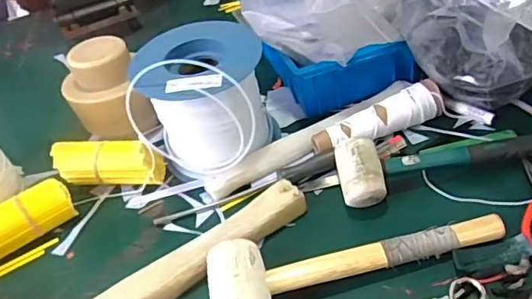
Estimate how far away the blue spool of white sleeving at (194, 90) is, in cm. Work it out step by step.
Edges: (173, 28), (243, 158)
Actual size ≈ 17.6 cm
Apparent size = sqrt((243 - 173)^2 + (158 - 28)^2) = 148 px
Focal length ≈ 540 px
Depth = focal length * actual size / apparent size = 540 * 17.6 / 148 = 64.2 cm
